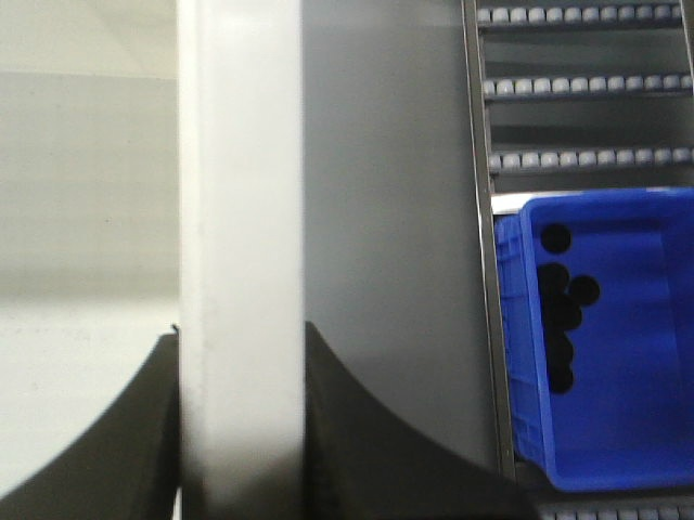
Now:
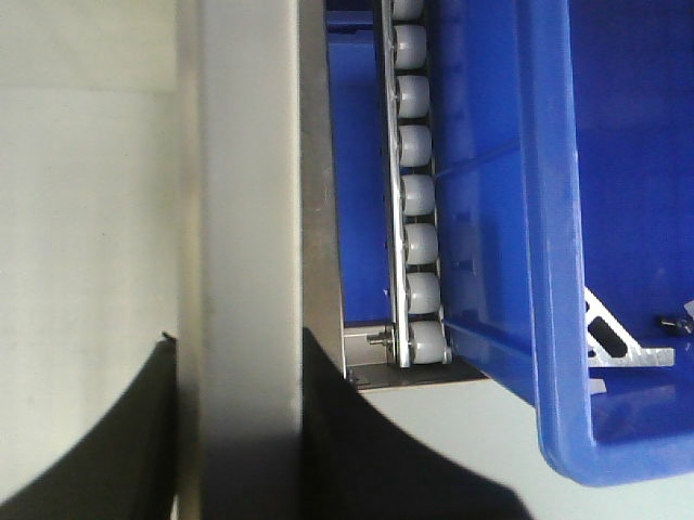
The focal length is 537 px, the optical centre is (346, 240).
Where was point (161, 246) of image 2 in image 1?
[165, 284]
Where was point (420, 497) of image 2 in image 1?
on the gripper
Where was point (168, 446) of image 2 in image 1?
on the gripper
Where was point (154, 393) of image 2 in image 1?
on the gripper
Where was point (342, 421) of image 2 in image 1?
on the gripper
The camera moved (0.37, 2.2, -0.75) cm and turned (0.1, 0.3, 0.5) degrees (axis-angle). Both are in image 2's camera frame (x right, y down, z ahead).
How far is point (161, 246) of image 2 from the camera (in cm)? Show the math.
Match in image 1: (165, 284)
Lens distortion: small
Corrected for the turn = (165, 284) rotated by (-0.1, -0.3, -0.5) degrees = (162, 287)
Parallax in y = 287 - 246 = 41 px
Pixels from centre = 287 - 240 = 47 px
Depth = (focal length * move down - pixels from centre * move ahead) / parallax = (537 * 2.2 - 47 * (-0.75)) / 41 = (1181.4 - (-35.25)) / 41 = 1216.65 / 41 = 29.7 cm
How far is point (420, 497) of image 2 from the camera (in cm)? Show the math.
Match in image 1: it moves with the camera, so can't triangulate
Estimated depth: about 6.0 cm
